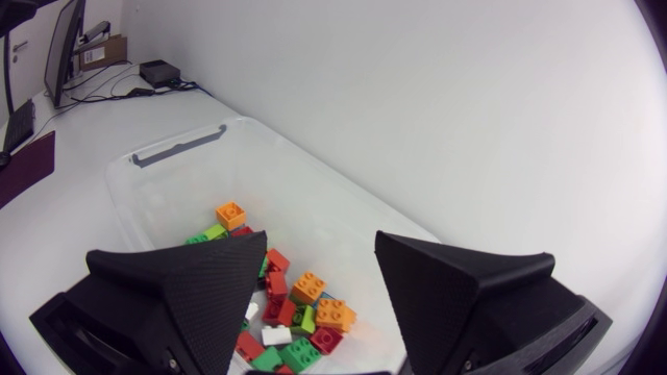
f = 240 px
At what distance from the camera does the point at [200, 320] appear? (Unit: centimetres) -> It's 4.9 cm away.
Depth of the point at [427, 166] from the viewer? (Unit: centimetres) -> 43.5 cm or so.
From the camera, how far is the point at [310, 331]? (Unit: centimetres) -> Roughly 22.8 cm.
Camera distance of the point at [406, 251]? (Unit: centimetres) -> The point at [406, 251] sits about 8.1 cm away.
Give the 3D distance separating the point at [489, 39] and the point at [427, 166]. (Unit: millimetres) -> About 274 mm.
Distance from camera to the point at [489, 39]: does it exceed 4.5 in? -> Yep
